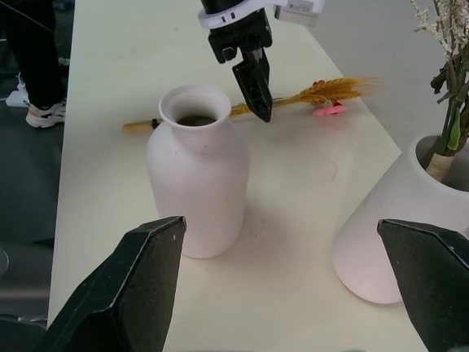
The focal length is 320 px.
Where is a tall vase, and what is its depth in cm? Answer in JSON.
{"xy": [198, 159], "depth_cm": 20.3}
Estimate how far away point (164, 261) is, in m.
0.082
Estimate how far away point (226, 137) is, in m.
0.211
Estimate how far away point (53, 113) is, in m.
1.428
